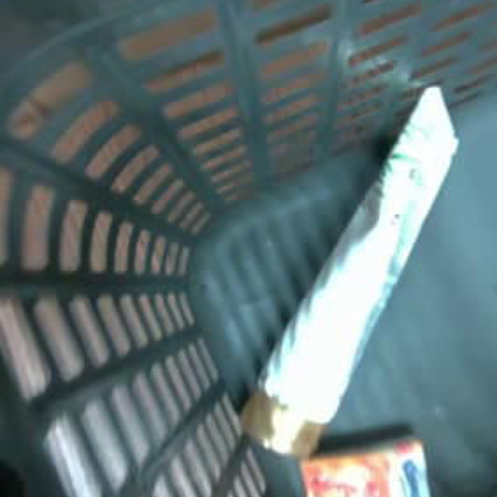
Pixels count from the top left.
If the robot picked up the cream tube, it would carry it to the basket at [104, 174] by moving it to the left in the frame.
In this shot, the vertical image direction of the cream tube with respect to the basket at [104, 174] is down.
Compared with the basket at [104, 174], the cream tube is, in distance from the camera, farther.
